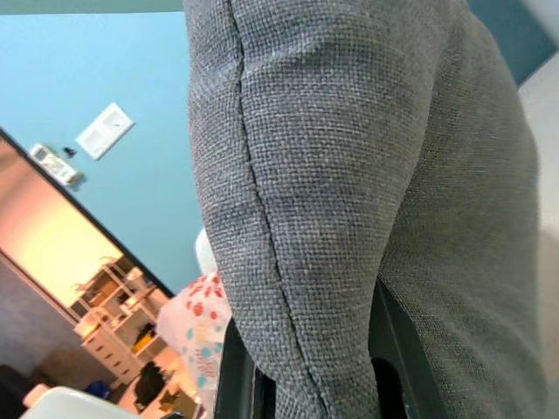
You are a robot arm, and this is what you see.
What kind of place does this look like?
An indoor room with blue walls
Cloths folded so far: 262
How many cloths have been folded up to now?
So far, 262 cloths have been folded.
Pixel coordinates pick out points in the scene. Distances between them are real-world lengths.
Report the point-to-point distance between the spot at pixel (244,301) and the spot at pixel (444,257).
8.2 centimetres
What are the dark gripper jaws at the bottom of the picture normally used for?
They are used for grasping and holding things so they can be picked up or moved.
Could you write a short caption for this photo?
A gripper holds up a piece of grey woven fabric in a blue-walled room.
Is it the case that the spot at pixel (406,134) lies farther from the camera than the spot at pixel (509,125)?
No
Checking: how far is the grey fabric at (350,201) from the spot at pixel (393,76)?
I get 2.8 centimetres.
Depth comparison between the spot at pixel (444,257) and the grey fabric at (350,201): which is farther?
The spot at pixel (444,257), it's more distant.
